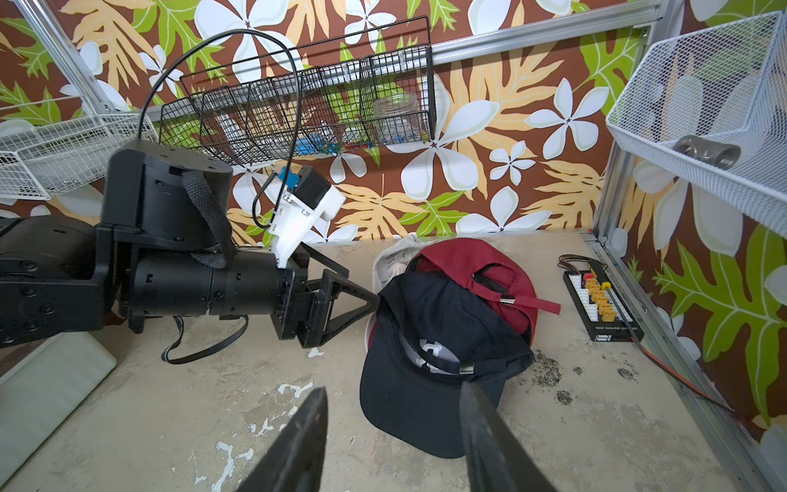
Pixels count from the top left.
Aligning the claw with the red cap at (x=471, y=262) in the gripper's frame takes 0.122 m right and 0.127 m down.
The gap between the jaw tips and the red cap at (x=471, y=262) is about 0.361 m.
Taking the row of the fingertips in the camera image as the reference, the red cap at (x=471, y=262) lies above it.
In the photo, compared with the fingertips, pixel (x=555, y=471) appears lower.
